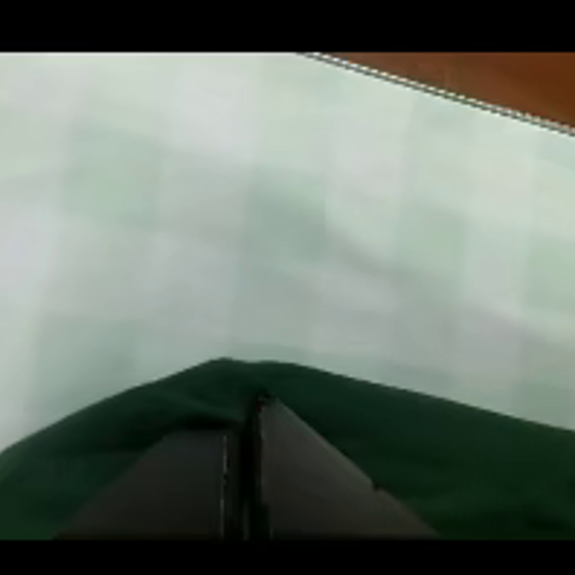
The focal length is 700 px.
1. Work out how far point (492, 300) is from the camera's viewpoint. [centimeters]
36.4 cm, roughly.
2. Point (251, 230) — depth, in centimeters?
31.9 cm, roughly.
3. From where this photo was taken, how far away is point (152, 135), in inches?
Looks like 12.0 in.
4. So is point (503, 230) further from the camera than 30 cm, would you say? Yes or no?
yes
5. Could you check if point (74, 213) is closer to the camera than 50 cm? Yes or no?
yes
